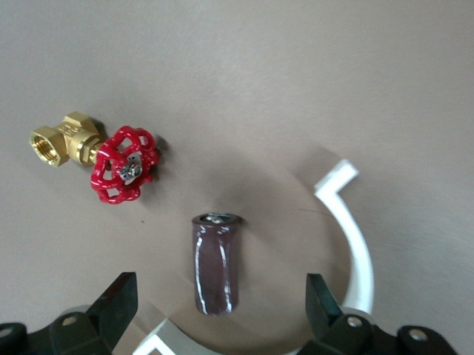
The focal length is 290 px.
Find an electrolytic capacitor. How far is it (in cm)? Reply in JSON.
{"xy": [215, 263], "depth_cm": 18.2}
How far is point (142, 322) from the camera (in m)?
0.23
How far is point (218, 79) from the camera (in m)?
0.19
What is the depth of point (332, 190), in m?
0.17
